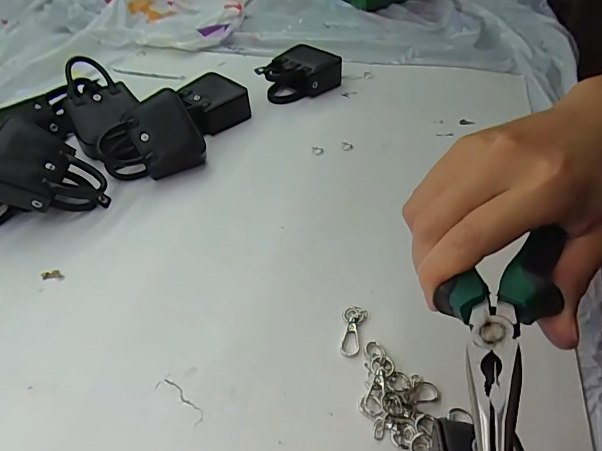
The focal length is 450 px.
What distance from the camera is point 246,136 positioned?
1.648 ft

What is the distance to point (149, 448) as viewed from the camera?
0.881 ft

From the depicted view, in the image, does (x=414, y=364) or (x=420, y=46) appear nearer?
(x=414, y=364)

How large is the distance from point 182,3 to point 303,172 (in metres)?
0.529

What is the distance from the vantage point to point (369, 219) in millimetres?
406

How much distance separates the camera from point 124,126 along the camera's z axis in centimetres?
43.7

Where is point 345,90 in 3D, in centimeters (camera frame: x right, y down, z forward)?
(5.7, -17.4, 57.2)

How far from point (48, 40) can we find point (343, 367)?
0.701m

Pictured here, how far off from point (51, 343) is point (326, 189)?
0.269 metres

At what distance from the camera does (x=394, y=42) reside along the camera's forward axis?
0.664 m

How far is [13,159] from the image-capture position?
37.8 centimetres

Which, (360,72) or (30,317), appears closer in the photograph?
(30,317)

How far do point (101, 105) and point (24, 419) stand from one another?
1.048 ft

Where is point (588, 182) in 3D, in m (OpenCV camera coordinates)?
(0.118, -0.017, 0.182)

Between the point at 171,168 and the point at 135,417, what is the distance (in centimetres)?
24.0

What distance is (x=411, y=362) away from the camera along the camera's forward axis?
0.989 feet

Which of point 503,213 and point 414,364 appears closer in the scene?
point 503,213

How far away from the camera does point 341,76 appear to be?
587 millimetres

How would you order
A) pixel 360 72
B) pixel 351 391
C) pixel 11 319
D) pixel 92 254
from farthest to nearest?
1. pixel 360 72
2. pixel 92 254
3. pixel 11 319
4. pixel 351 391

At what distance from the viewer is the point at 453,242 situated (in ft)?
0.626

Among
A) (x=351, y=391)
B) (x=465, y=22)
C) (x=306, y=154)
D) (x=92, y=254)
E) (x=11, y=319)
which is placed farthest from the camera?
(x=465, y=22)

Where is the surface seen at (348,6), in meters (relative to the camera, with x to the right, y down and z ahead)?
(0.080, -0.373, 0.759)

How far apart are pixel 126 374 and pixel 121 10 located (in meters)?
0.647
